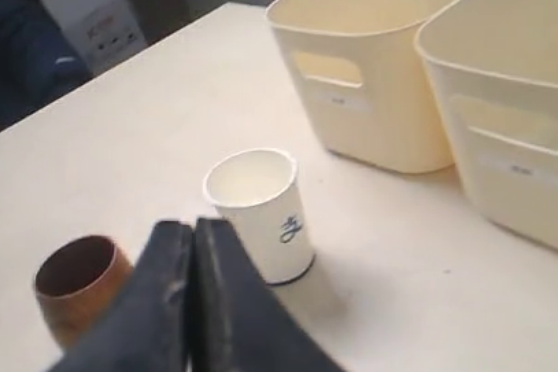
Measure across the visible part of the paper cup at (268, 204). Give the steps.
Physical size ~ 10.3 cm
Edges: (232, 154), (311, 264)
Size in the image = sqrt((311 - 232)**2 + (264 - 154)**2) = 135 px
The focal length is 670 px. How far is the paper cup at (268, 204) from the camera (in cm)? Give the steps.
Depth = focal length * physical size / size in the image = 670 * 10.3 / 135 = 51.1 cm
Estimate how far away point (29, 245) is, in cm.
68.8
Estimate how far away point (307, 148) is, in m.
0.673
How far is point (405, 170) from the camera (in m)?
0.577
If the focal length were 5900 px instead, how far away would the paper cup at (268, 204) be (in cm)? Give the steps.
Depth = focal length * physical size / size in the image = 5900 * 10.3 / 135 = 450.1 cm
